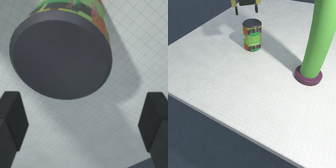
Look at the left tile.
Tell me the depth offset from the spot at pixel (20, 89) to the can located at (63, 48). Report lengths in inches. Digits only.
-7.0

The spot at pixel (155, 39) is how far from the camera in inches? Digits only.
8.3

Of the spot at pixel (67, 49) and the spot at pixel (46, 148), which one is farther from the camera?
spot at pixel (46, 148)

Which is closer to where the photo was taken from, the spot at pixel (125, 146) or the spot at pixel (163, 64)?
spot at pixel (163, 64)

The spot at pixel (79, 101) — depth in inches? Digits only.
11.6

